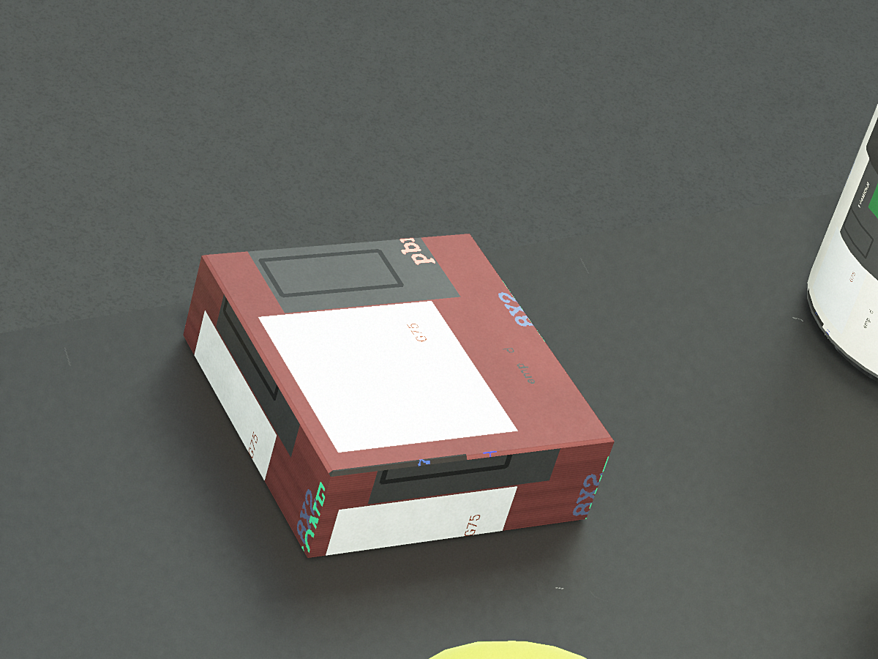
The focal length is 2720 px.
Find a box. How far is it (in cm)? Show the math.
Pixel: (393, 392)
Edge pixels: (225, 410), (560, 364)
Apparent span = sqrt((560 - 225)**2 + (410 - 364)**2) = 338 px
True span ~ 8.3 cm
Distance = focal length * true span / apparent span = 2720 * 8.3 / 338 = 66.8 cm
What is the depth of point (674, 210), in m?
2.17
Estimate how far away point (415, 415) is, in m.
0.64
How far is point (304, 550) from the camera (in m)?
0.63
